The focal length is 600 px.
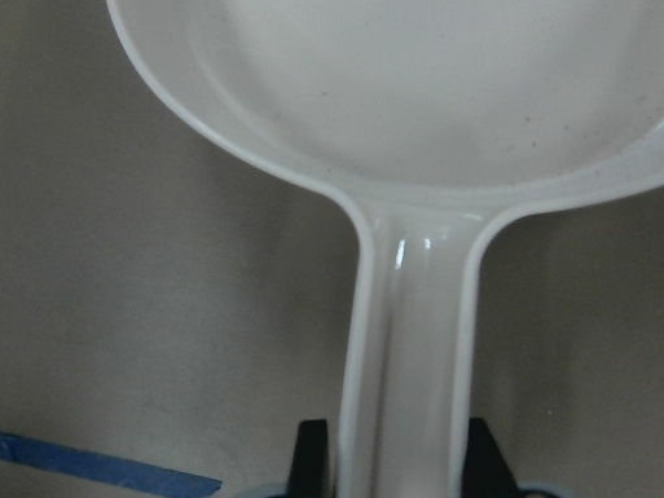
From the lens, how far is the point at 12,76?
24.4 centimetres

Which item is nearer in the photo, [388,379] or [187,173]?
[388,379]

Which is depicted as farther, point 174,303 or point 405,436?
point 174,303

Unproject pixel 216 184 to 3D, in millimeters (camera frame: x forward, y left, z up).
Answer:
(230, 44, 25)

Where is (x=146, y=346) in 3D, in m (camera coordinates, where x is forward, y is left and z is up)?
(0.229, 0.070, -0.037)

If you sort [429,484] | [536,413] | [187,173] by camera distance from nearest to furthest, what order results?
[429,484] < [536,413] < [187,173]

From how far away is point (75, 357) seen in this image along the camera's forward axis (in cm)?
23.2

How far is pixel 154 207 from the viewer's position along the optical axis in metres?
0.233

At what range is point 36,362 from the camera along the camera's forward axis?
234 mm

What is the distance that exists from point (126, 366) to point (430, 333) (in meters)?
0.132

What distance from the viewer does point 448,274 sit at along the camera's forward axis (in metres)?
0.150

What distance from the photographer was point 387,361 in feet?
0.495

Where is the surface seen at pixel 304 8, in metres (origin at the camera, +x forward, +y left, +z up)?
(0.221, 0.010, 0.089)

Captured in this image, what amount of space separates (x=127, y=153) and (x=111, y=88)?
0.027 m

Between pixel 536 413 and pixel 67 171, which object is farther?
pixel 67 171

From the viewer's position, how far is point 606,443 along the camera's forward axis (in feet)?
0.679

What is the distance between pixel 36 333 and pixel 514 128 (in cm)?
19.5

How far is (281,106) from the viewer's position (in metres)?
0.219

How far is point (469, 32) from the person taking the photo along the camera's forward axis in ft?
0.708

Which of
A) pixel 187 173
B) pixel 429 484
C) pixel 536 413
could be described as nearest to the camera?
pixel 429 484

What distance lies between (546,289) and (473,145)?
5.7 centimetres

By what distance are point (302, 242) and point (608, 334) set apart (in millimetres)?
114

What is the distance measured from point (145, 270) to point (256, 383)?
0.060 m
